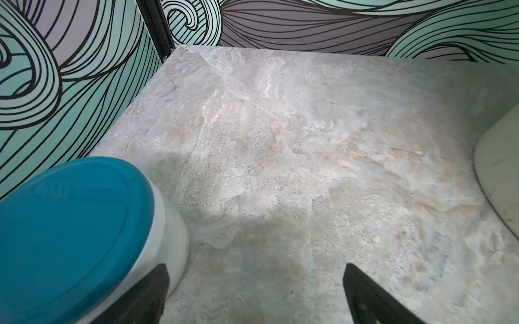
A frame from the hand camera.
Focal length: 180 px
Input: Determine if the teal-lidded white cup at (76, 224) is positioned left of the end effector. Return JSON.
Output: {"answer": true}
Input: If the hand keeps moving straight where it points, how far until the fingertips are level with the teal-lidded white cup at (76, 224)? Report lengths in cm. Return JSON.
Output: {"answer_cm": 0.9}
